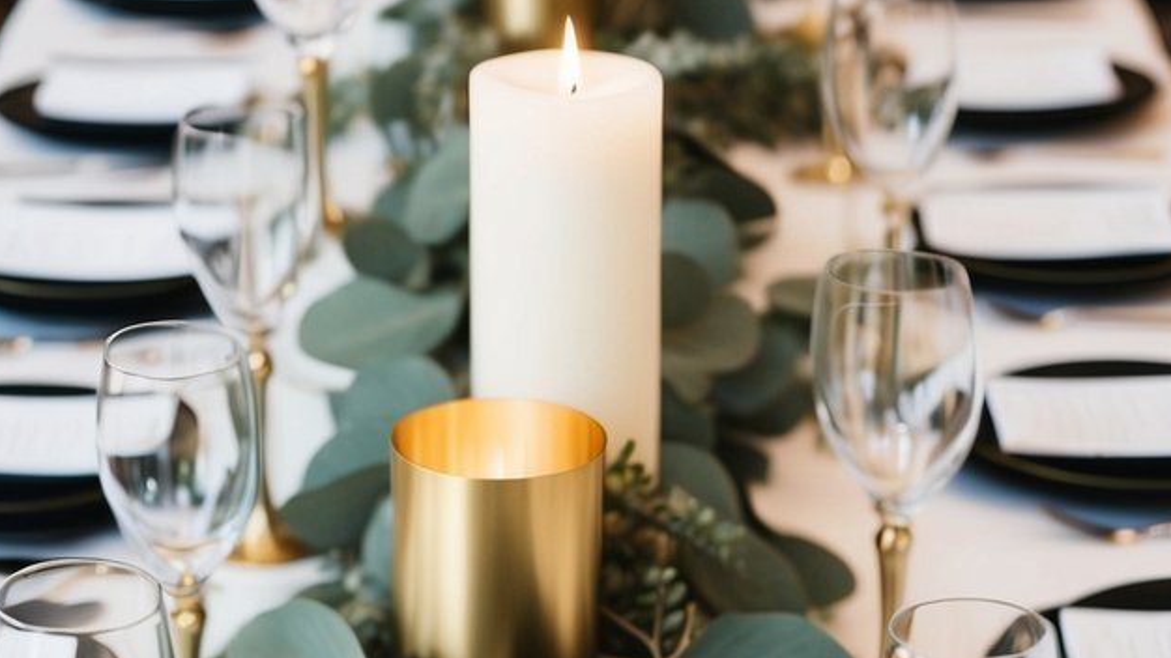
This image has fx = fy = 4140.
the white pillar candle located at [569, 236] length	16 centimetres
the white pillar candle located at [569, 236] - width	7 centimetres
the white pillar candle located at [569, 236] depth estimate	159 centimetres
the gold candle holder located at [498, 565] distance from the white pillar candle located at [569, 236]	17 centimetres
